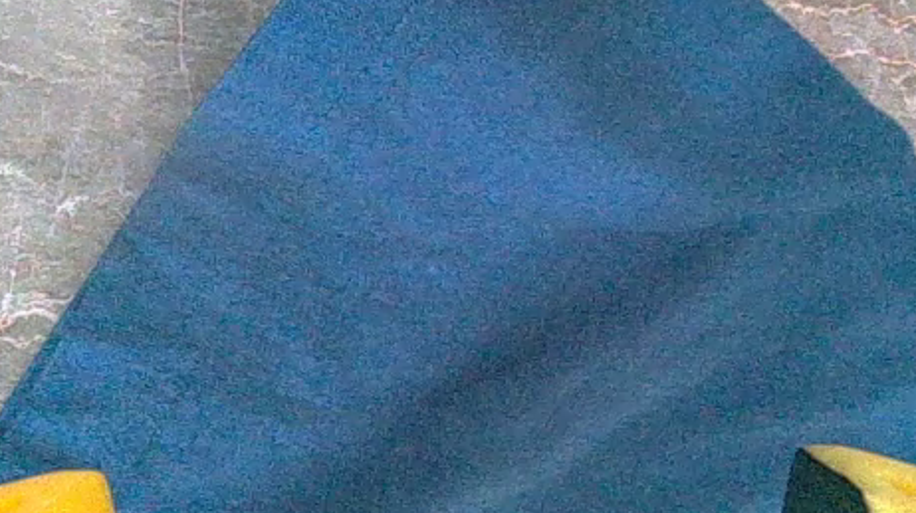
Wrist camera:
How far must I push the gripper forward so the fingertips line up with the navy cloth near [566, 317]?
=> Approximately 3.1 in.
